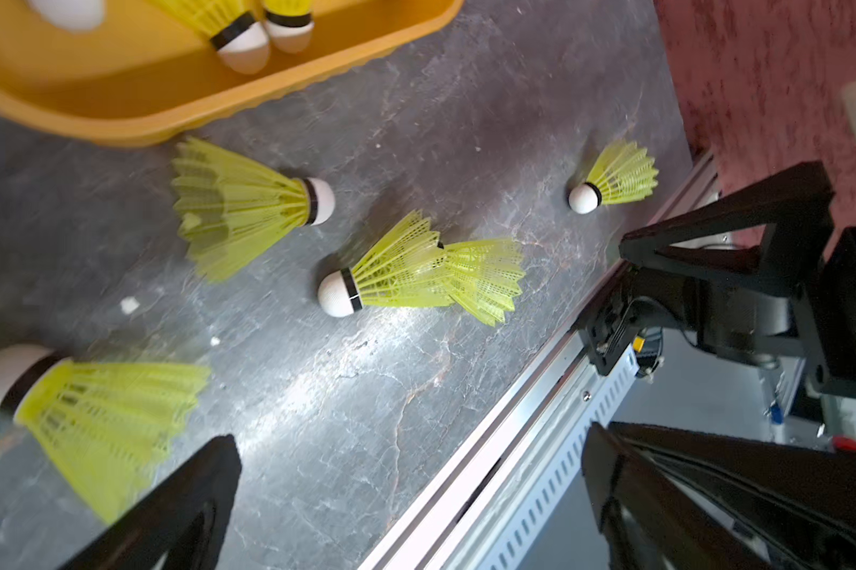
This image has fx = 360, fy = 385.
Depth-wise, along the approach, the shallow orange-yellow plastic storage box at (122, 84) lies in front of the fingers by 13.1 cm.
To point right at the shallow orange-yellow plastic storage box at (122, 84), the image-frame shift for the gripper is up.
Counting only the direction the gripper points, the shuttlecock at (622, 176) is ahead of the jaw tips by 28.4 cm.
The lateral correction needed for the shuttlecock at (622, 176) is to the right.
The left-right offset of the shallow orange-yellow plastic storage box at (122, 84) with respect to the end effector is 14.3 cm to the left.
